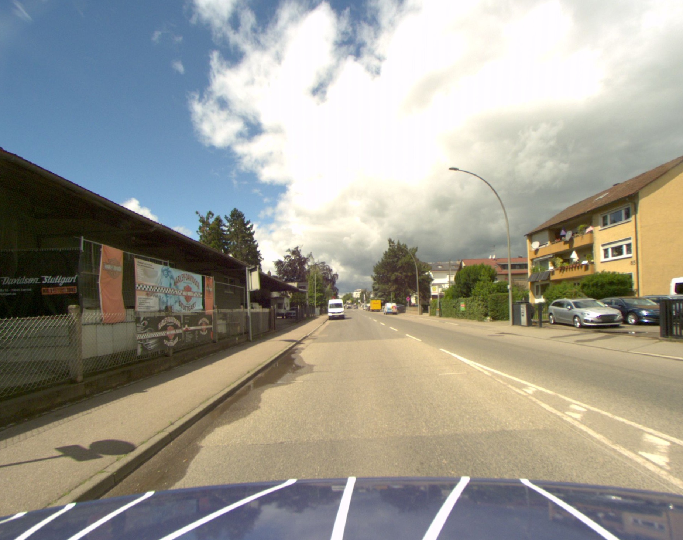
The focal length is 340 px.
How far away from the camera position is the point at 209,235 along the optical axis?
68.1 meters

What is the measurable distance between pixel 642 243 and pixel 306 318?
3114cm

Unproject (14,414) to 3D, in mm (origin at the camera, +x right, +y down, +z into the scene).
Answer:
(-4289, 1904, 4381)

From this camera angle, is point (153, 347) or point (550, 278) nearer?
point (153, 347)

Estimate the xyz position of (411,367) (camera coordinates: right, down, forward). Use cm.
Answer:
(186, 260, 862)

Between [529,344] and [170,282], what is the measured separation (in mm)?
13017

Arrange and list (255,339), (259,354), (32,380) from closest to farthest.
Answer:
1. (32,380)
2. (259,354)
3. (255,339)

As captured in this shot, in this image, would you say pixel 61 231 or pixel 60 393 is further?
pixel 61 231

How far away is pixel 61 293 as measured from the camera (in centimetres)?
699

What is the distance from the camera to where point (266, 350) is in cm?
1281

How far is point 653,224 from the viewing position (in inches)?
976

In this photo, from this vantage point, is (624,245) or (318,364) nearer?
(318,364)

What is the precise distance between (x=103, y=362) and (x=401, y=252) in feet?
173

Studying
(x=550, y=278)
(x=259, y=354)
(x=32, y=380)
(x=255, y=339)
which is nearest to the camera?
(x=32, y=380)

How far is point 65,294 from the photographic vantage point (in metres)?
7.01

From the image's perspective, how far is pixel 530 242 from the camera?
128 feet

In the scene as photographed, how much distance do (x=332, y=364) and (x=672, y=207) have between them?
30221mm

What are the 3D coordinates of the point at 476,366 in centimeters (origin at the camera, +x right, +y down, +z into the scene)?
(351, 248, 833)

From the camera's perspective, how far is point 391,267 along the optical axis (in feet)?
192

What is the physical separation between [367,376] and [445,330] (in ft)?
44.1

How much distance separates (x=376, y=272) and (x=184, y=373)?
50.6 metres

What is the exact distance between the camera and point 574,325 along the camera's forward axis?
16.6 meters

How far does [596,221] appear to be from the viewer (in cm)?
2937
